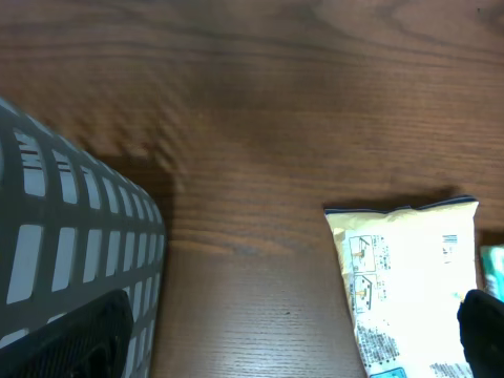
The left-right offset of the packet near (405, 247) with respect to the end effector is ten centimetres to the right.
